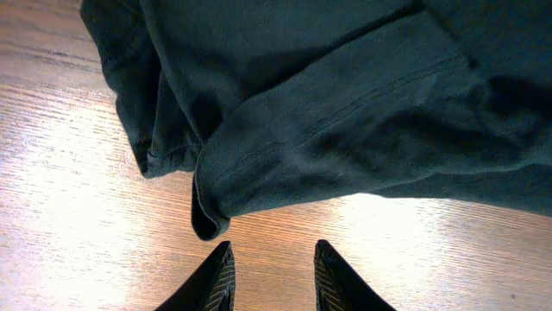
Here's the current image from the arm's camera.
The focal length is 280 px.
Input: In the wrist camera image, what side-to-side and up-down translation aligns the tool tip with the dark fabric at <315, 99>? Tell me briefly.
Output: 0.016m right and 0.044m up to line up with the dark fabric at <315, 99>.
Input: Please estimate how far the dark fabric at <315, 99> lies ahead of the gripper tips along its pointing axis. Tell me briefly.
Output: Looks like 0.037m.
